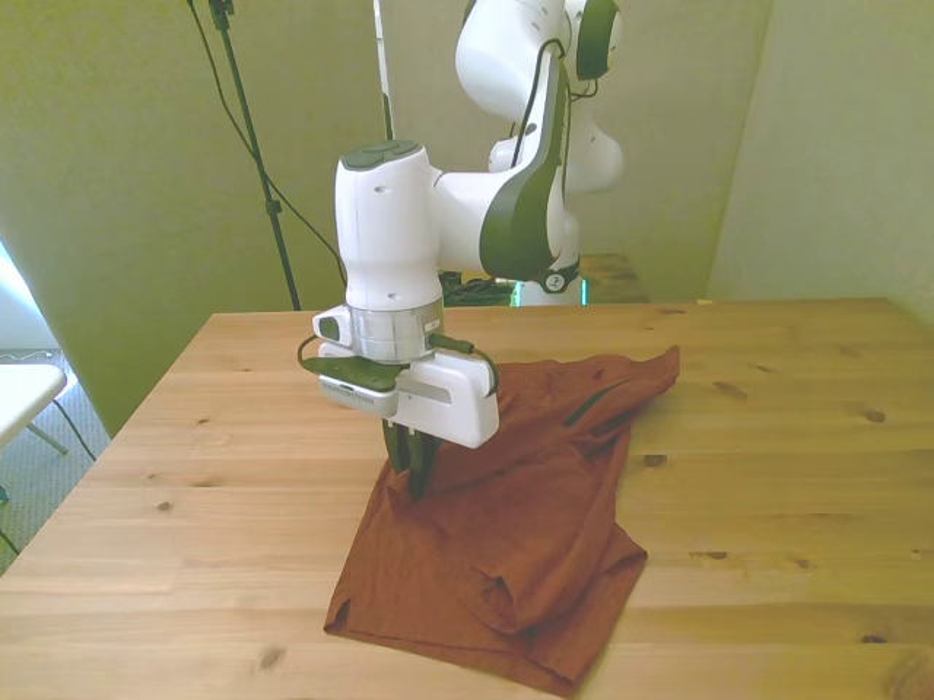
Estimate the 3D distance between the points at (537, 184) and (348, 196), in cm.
16.3
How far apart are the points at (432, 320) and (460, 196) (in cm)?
11.5
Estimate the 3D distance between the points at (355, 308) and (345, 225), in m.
0.073
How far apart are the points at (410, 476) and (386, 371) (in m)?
0.127
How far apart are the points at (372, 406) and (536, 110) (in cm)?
33.0
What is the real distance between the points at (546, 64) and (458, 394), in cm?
34.7
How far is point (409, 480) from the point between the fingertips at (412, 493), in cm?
2.9
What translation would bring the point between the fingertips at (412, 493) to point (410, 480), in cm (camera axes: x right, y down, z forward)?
0.1, -1.9, -2.4
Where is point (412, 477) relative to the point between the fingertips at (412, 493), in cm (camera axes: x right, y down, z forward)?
0.3, -2.3, -2.7
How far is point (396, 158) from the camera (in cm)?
45.3
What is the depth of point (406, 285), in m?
0.484
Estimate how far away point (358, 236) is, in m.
0.466
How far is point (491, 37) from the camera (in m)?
0.600
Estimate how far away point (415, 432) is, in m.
0.559
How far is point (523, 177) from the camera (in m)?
0.509
